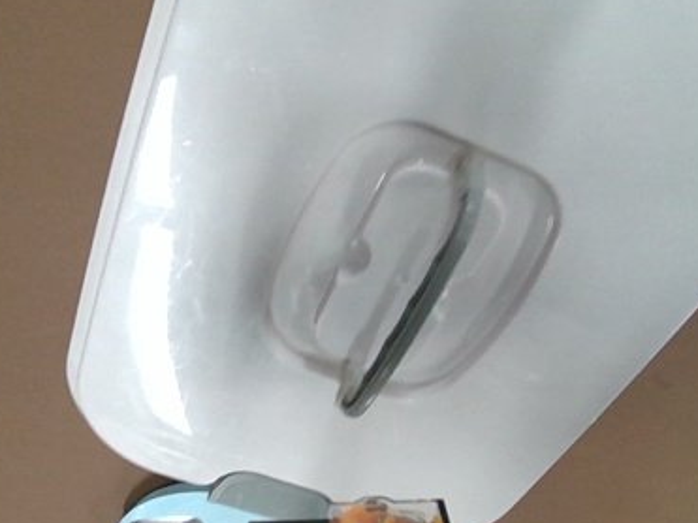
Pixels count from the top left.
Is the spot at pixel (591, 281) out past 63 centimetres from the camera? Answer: No
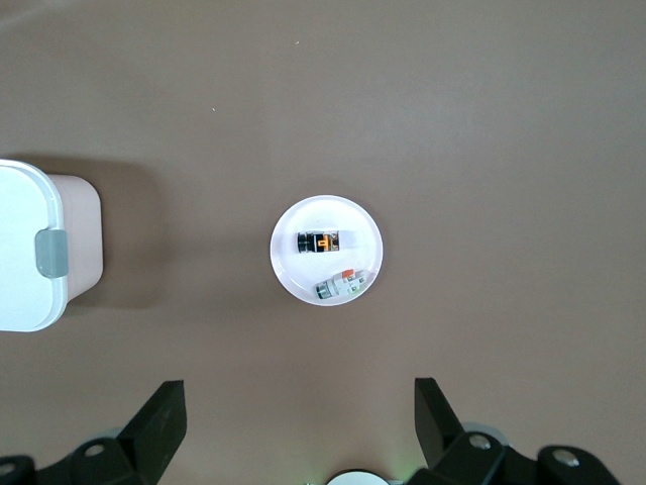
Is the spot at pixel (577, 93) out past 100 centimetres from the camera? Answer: No
